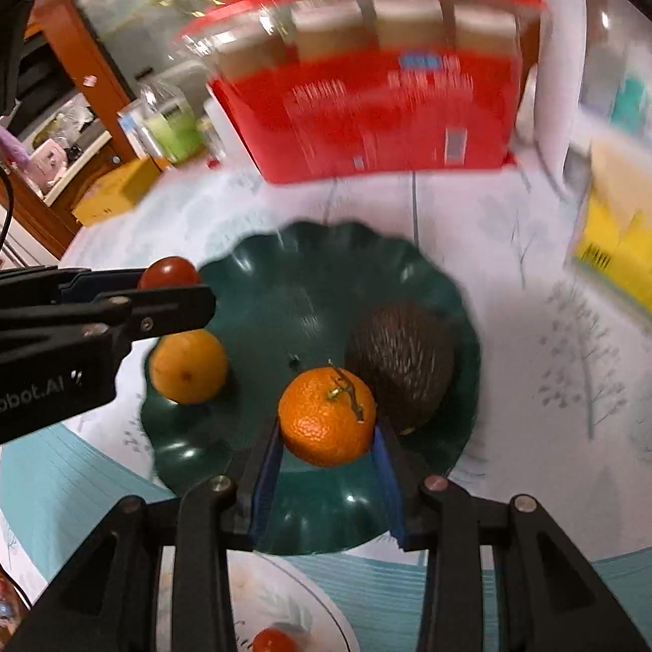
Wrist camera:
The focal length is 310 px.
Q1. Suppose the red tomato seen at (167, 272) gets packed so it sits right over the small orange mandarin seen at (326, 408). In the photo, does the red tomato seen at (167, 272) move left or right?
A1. right

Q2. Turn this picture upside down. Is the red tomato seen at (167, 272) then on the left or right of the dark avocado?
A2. right

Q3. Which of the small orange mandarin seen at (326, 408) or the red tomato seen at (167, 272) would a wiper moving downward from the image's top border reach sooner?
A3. the red tomato

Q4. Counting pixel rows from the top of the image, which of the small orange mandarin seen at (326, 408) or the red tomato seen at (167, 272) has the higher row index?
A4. the small orange mandarin

